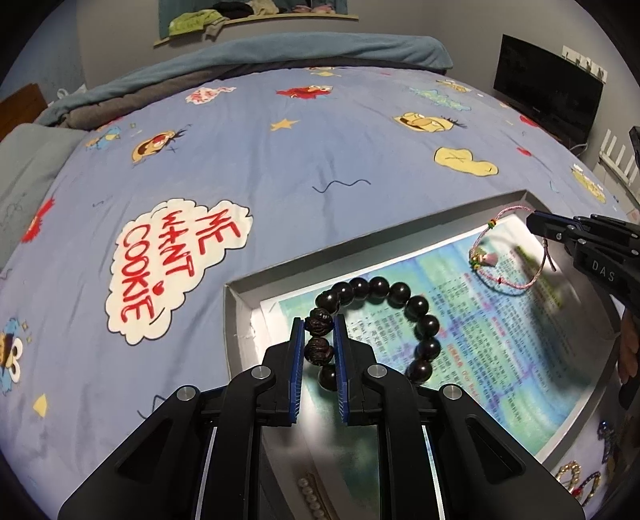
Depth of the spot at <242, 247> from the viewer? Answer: Depth: 19.0 centimetres.
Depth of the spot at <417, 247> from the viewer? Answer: Depth: 17.7 centimetres.
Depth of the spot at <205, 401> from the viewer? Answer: Depth: 6.4 centimetres.
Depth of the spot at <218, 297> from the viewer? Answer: Depth: 16.4 centimetres.
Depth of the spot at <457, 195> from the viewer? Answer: Depth: 22.5 centimetres.
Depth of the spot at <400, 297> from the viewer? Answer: Depth: 15.0 centimetres.
